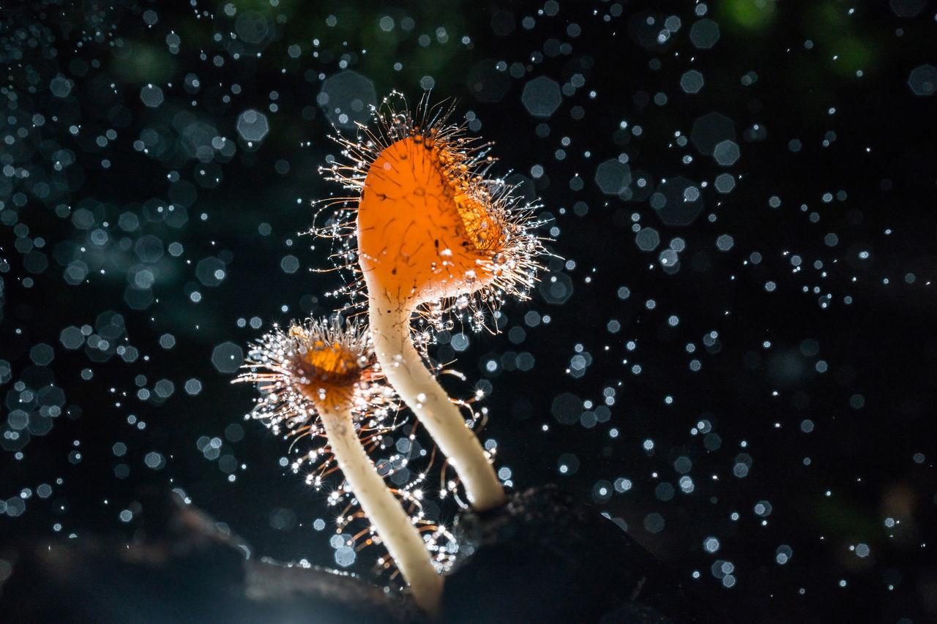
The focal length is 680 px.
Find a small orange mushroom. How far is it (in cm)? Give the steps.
Location: (435, 257)
Opposite edges: (421, 105), (477, 507)
Size in pixels = √((477 - 421)² + (507 - 105)²) = 406 px
True size ≈ 4.0 cm
Depth = focal length · true size / size in pixels = 680 · 4.0 / 406 = 6.7 cm
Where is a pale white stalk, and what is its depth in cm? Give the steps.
Location: (430, 401)
Opposite edges: (370, 296), (494, 506)
Size in pixels = √((494 - 370)² + (506 - 296)²) = 244 px
True size ≈ 2.4 cm
Depth = focal length · true size / size in pixels = 680 · 2.4 / 244 = 6.7 cm
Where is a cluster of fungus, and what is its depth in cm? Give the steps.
Location: (403, 280)
Opposite edges: (418, 603), (433, 107)
Size in pixels = √((433 - 418)² + (603 - 107)²) = 496 px
True size ≈ 4.9 cm
Depth = focal length · true size / size in pixels = 680 · 4.9 / 496 = 6.7 cm
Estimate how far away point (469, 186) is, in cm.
7.0
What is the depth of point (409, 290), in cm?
6.6
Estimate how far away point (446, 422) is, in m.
0.066
